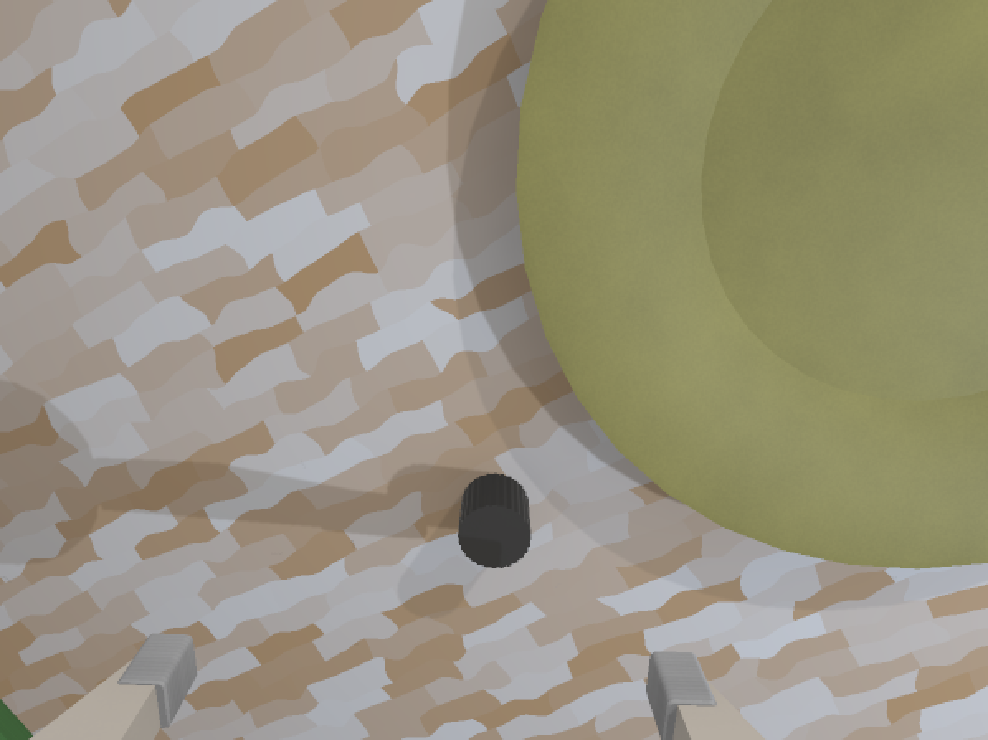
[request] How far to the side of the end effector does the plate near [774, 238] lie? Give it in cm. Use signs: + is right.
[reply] 9.1
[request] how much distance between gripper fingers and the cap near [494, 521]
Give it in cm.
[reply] 4.5
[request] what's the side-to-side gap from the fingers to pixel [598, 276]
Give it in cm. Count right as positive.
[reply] 4.4
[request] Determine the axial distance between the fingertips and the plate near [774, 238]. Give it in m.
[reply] 0.047
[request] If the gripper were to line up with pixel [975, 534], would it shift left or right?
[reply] right
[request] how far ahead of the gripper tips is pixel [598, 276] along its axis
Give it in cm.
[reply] 4.1
